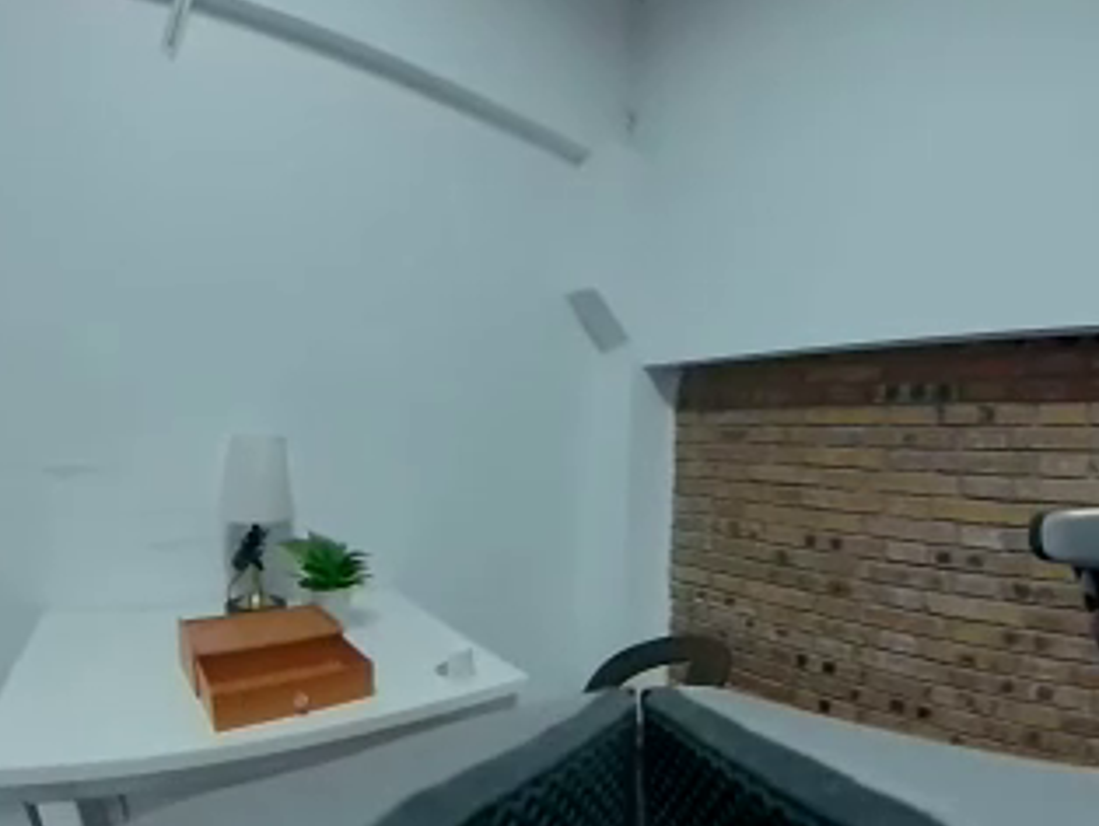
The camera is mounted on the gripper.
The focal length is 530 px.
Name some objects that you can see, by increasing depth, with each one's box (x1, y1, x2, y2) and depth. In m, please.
1. brown wooden box: [178, 609, 374, 732], 0.710 m
2. white table lamp: [220, 434, 294, 609], 0.930 m
3. green potted plant: [284, 532, 371, 620], 0.932 m
4. black chair: [584, 637, 732, 693], 1.311 m

